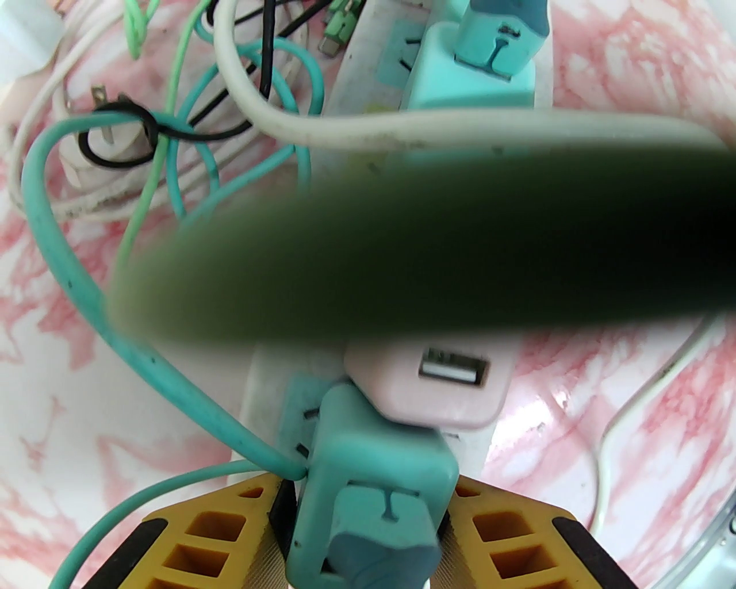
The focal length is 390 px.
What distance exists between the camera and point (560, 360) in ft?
0.478

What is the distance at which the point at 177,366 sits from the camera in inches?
5.14

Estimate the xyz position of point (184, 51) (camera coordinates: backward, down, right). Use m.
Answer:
(-0.128, -0.105, -0.074)

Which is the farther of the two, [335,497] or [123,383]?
[123,383]

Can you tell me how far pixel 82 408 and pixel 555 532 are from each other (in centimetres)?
16.8

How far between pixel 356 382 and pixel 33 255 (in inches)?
6.23

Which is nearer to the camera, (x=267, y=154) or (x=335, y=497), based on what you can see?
(x=335, y=497)

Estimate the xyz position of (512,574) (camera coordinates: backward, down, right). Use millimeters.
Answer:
(-61, 60, 34)

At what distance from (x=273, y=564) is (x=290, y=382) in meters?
0.051

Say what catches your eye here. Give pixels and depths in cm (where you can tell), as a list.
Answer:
- dark blurred cable (430, 247)
- strip (264, 397): 10.4 cm
- teal plug (375, 453): 6.1 cm
- pink USB adapter (430, 387): 6.2 cm

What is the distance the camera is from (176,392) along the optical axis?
0.206ft

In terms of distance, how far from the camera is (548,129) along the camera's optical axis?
0.164 feet

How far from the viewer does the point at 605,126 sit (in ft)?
0.155

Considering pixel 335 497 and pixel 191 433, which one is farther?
pixel 191 433

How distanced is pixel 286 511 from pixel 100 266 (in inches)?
4.57

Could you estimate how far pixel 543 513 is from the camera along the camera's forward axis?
0.209ft

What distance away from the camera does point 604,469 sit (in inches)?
5.81

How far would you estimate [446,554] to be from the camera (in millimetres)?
65
